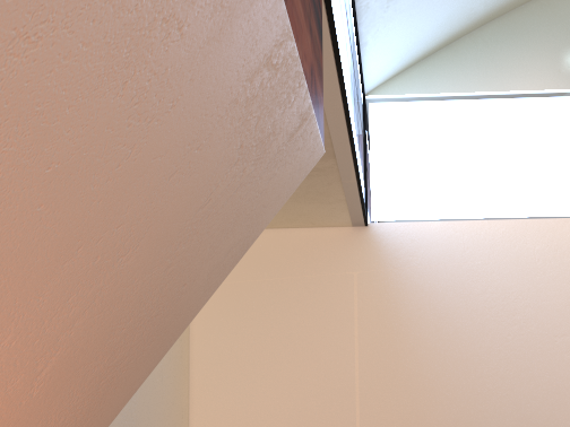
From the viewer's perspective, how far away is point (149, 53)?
3.74ft

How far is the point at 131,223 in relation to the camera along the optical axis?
4.59ft

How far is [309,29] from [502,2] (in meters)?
2.97

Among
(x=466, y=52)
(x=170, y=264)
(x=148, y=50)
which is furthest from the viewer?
(x=466, y=52)

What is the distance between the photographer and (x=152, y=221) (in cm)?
147

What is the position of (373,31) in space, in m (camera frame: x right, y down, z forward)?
(0.35, -0.72, 4.07)

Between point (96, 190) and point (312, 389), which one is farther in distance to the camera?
point (312, 389)

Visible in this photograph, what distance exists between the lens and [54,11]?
94 cm

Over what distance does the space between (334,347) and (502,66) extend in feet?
4.93

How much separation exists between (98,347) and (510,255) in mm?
3062

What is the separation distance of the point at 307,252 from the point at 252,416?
2.52 feet

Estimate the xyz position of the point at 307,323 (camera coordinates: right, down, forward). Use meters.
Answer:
(0.10, 0.49, 4.42)

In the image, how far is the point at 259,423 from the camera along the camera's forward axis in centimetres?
434

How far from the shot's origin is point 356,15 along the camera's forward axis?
3.84 meters

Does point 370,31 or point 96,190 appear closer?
point 96,190

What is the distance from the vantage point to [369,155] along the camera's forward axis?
4.61 m

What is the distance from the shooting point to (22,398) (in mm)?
1463

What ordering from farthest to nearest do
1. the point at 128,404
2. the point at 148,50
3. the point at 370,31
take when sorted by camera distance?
the point at 370,31
the point at 128,404
the point at 148,50

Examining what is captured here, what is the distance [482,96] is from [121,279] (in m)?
3.38

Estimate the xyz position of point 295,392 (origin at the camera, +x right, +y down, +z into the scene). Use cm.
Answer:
(5, 79, 435)

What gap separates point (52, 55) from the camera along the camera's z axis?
98cm

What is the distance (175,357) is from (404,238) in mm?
1140

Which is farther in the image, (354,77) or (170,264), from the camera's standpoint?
(354,77)
